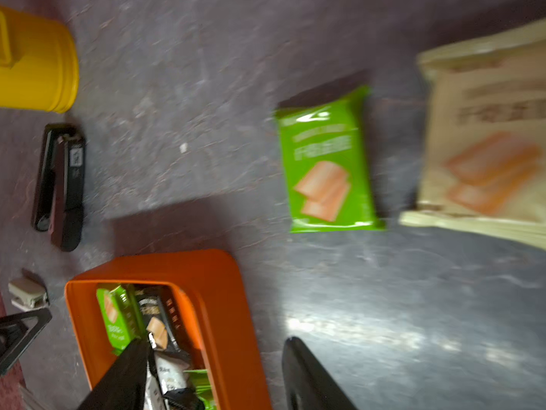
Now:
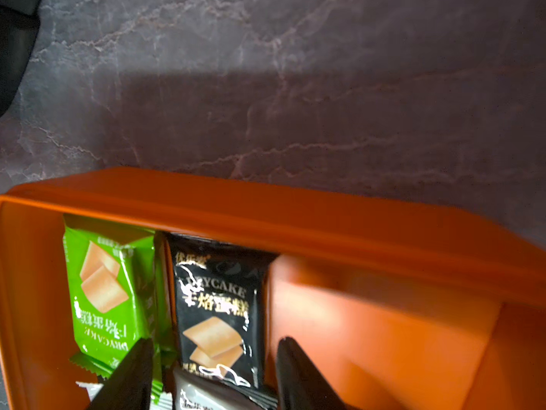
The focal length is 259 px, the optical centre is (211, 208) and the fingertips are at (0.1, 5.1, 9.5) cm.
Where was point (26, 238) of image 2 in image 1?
[83, 296]
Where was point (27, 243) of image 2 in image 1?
[84, 298]
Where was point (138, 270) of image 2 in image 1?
[119, 301]
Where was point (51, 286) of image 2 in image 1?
[96, 316]
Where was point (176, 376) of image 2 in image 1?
[154, 354]
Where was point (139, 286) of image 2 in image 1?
[122, 308]
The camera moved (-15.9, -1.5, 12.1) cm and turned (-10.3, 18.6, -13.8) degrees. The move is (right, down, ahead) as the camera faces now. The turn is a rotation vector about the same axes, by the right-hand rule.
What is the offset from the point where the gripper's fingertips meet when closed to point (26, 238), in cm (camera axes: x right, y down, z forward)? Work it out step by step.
Match in image 1: (83, 296)
Lens distortion: small
Without the rotation = (83, 296) rotated by (10.3, -18.6, 13.8) degrees = (-56, 212)
Disparity in x = -56 - 26 = -82 px
Pixels from centre = -56 - 211 = -267 px
Depth = (focal length * move right - pixels from centre * move ahead) / disparity = (259 * (-15.9) - (-267) * 12.1) / (-82) = (-4118.1 - (-3230.7)) / (-82) = -887.4 / (-82) = 10.8 cm
Right of the camera = (x - centre x) * depth / focal length = (26 - 211) * 10.8 / 259 = -7.7 cm
Down from the camera = (y - centre y) * depth / focal length = (238 - 208) * 10.8 / 259 = 1.3 cm
From the fingertips = (right, down, depth) - fingertips = (-7.7, 1.3, 10.8) - (0.1, 5.1, 9.5) = (-7.8, -3.8, 1.3) cm
Would the fingertips close on that exact spot? no
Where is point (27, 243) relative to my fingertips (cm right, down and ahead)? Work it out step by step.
Match in image 1: (84, 298)
Lens distortion: small
Without the rotation = (84, 298) rotated by (10.3, -18.6, 13.8) degrees = (-54, 214)
Disparity in x = -54 - 27 = -81 px
Pixels from centre = -54 - 211 = -265 px
Depth = (focal length * move right - pixels from centre * move ahead) / disparity = (259 * (-15.9) - (-265) * 12.1) / (-81) = (-4118.1 - (-3206.5)) / (-81) = -911.6 / (-81) = 11.3 cm
Right of the camera = (x - centre x) * depth / focal length = (27 - 211) * 11.3 / 259 = -8.0 cm
Down from the camera = (y - centre y) * depth / focal length = (243 - 208) * 11.3 / 259 = 1.5 cm
From the fingertips = (right, down, depth) - fingertips = (-8.0, 1.5, 11.3) - (0.1, 5.1, 9.5) = (-8.1, -3.6, 1.8) cm
Would the fingertips close on that exact spot? no
